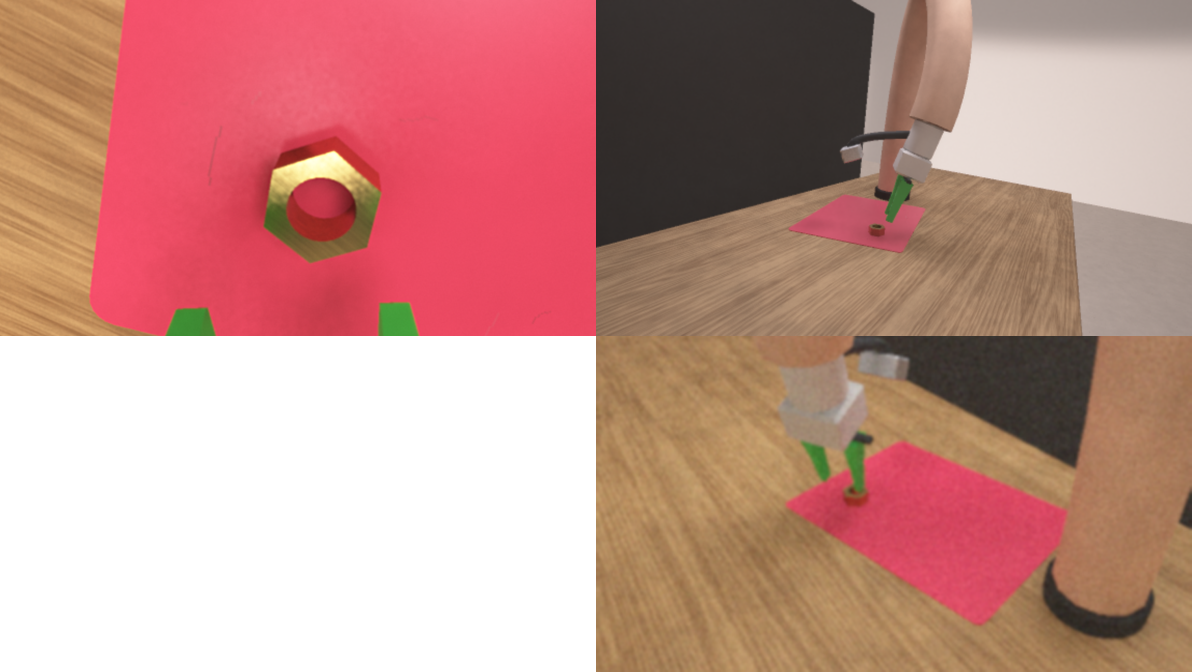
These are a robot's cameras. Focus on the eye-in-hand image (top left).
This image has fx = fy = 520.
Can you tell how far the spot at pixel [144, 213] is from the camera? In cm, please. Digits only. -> 14.3
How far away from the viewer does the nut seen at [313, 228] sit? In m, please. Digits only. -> 0.131
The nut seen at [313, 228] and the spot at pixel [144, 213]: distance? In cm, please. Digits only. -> 4.7
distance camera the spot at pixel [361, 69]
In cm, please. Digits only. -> 12.4
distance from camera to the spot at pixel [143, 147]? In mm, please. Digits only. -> 136
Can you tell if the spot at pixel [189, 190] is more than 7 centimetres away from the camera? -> Yep
